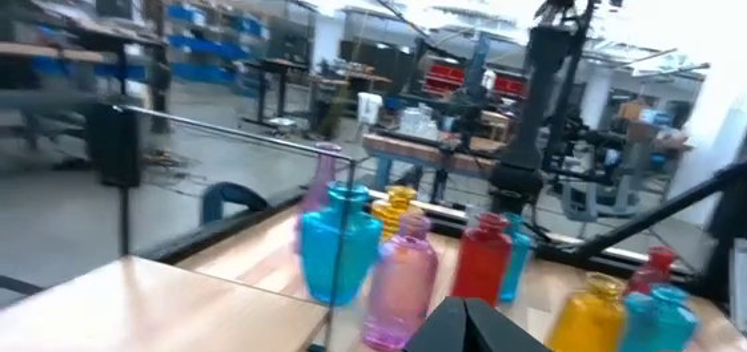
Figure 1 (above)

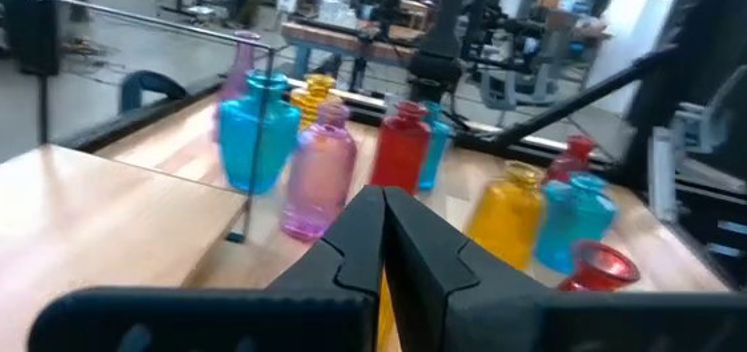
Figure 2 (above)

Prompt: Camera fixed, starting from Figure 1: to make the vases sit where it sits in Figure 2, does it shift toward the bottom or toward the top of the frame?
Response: toward the top

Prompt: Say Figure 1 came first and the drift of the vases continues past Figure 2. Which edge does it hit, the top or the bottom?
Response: the top

